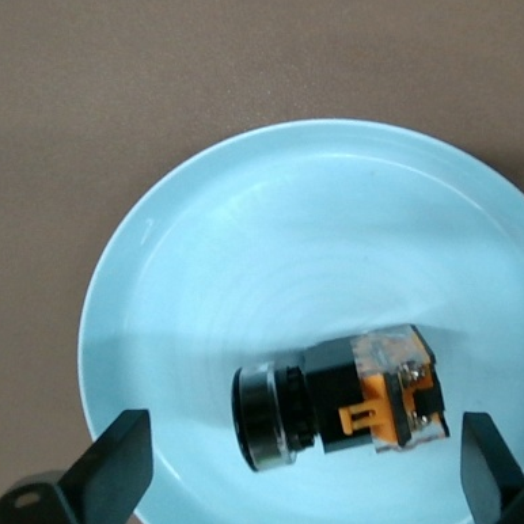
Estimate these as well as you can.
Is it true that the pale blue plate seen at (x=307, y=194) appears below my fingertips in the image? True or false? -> false
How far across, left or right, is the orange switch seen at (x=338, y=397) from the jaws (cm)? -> right 1.0 cm
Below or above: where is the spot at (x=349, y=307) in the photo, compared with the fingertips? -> above
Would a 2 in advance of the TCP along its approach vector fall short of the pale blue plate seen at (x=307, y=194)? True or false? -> false
